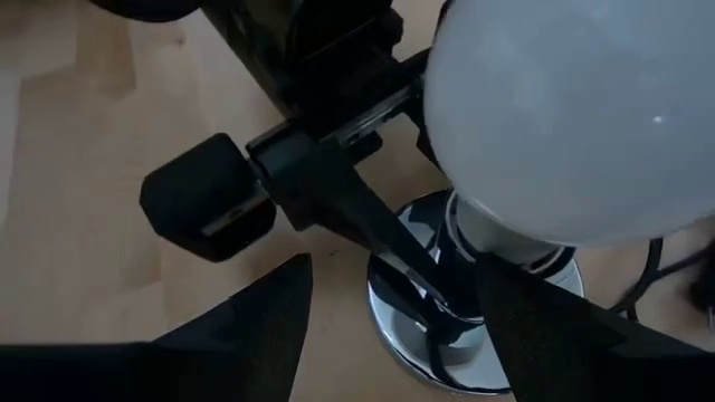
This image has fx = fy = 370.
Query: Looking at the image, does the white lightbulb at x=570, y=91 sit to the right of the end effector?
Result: yes
